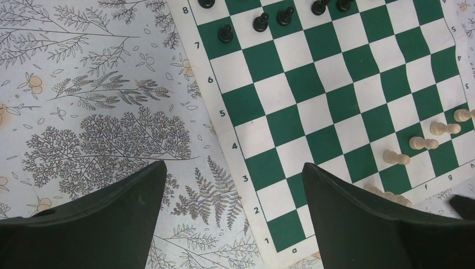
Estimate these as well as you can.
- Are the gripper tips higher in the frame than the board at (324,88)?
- No.
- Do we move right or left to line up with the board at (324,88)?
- Should be right.
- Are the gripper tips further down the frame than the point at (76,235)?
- No.
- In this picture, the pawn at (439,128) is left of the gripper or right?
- Pretty sure it's right.
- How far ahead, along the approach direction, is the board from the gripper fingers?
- Around 5.3 inches to go.
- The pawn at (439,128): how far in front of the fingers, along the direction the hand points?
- 4.4 inches forward.
